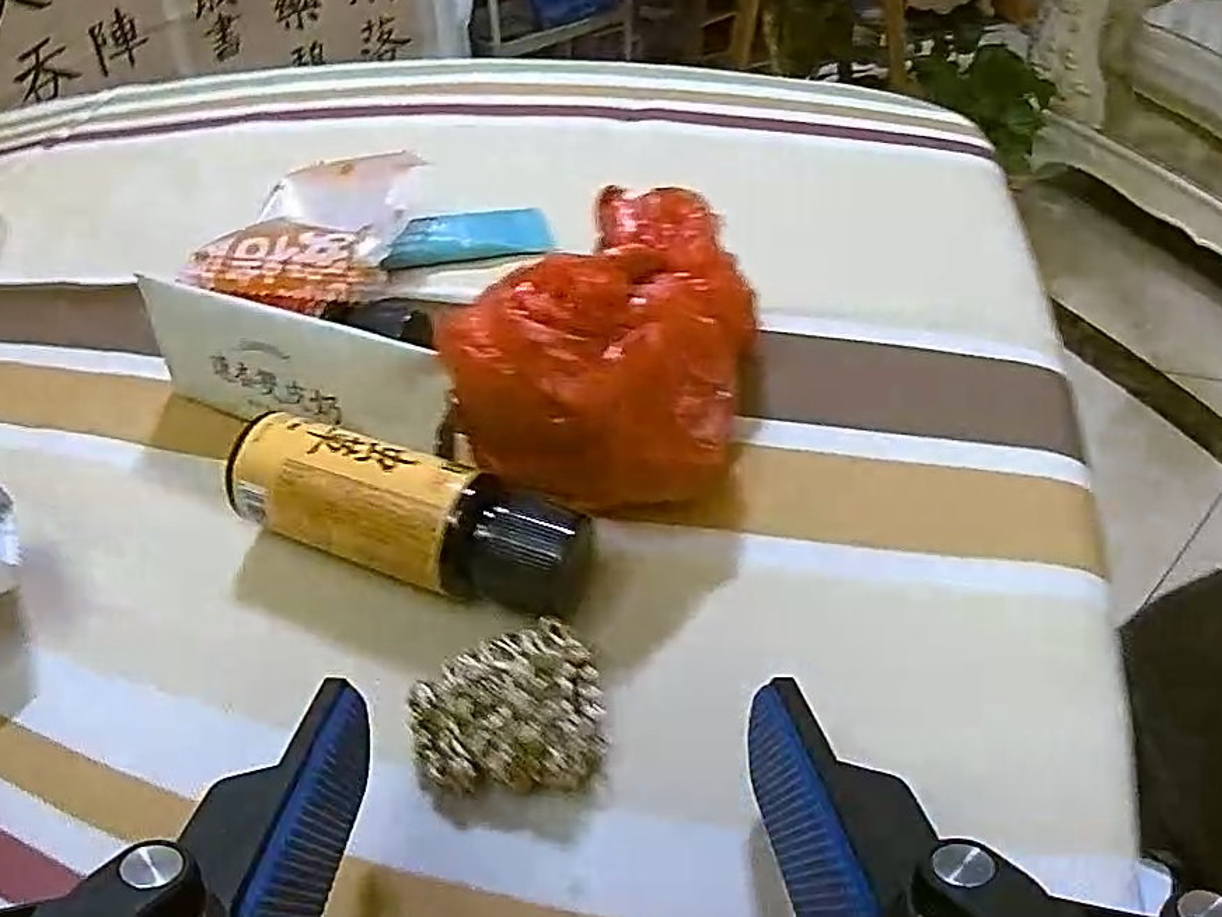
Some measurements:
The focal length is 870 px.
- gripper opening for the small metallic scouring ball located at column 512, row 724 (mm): 32
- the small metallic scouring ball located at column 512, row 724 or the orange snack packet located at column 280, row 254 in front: small metallic scouring ball
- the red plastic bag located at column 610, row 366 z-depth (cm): 14.4
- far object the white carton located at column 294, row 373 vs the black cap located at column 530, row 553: white carton
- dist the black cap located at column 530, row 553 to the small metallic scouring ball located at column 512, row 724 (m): 0.029
